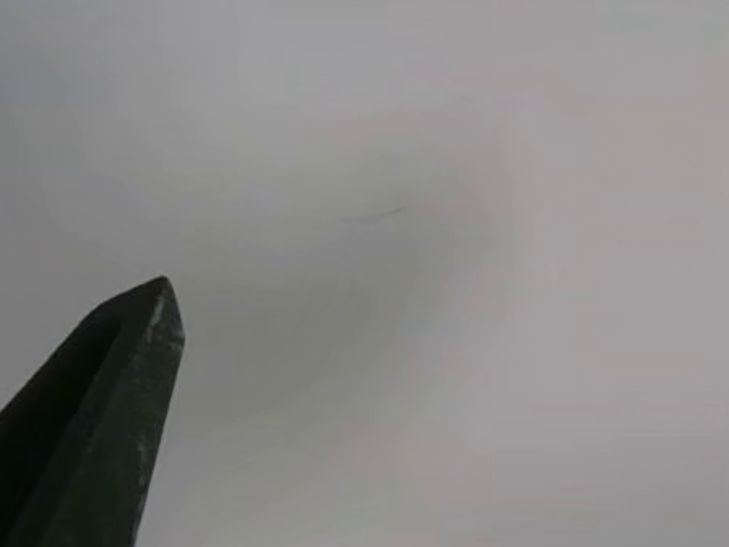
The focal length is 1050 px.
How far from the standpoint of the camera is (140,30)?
0.29m

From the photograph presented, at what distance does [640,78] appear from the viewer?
0.26 m

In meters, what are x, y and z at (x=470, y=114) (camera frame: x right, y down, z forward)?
(0.028, -0.041, 0.271)

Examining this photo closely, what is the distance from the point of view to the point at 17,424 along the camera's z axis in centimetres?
9.3

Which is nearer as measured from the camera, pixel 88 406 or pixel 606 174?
pixel 88 406

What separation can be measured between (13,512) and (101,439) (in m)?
0.01

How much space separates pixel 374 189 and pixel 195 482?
8.9cm

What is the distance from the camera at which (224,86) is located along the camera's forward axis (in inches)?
11.20

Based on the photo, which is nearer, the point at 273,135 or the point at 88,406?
the point at 88,406

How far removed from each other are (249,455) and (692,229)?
0.418 feet

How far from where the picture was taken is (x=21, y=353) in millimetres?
288

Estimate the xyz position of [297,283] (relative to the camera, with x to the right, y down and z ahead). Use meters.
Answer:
(-0.016, 0.003, 0.276)

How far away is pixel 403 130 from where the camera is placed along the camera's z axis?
27.4 cm

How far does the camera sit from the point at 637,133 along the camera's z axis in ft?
0.86

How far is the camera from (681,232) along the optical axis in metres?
0.26

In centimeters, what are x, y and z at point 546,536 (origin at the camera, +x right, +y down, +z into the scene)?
(4.6, 6.6, 25.8)

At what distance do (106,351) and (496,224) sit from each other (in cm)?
17.4

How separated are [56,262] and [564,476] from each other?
145 mm

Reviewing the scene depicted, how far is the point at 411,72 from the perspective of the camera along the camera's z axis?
27.5 centimetres

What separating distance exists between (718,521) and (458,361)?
0.252 ft
